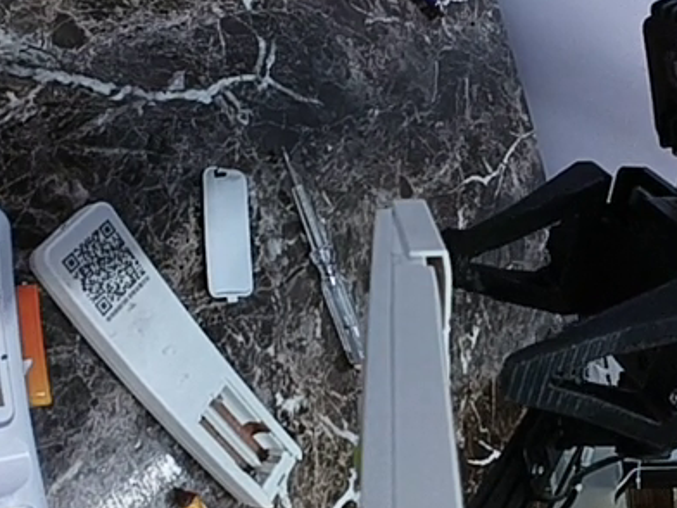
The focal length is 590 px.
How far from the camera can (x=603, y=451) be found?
59.0 cm

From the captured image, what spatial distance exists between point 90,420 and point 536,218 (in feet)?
0.618

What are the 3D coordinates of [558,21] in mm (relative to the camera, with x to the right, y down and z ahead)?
(254, -274, 626)

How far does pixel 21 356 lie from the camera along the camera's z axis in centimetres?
18.6

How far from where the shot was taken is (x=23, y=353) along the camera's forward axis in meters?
0.187

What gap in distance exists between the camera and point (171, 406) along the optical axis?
0.721 feet

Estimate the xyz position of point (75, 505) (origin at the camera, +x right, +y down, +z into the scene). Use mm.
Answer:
(-104, 96, 201)

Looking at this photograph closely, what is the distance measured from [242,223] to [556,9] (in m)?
0.527

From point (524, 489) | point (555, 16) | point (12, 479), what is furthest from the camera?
point (555, 16)

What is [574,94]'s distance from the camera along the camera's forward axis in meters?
0.646

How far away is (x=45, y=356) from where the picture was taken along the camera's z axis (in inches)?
7.98

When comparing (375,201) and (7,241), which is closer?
(7,241)

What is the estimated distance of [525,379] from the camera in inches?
6.37

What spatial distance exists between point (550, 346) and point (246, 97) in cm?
20.5

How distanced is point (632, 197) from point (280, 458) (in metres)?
0.189

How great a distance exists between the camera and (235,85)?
293mm

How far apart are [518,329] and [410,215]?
0.398 m

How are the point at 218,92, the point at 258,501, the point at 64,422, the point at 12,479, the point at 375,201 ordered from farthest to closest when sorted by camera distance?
the point at 375,201, the point at 218,92, the point at 258,501, the point at 64,422, the point at 12,479

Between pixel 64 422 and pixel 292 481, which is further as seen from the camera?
pixel 292 481

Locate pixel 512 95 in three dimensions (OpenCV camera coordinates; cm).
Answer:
(17.8, -16.4, 58.0)

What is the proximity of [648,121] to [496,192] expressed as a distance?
0.250m

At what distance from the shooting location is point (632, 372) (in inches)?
7.27

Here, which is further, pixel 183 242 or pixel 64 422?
pixel 183 242
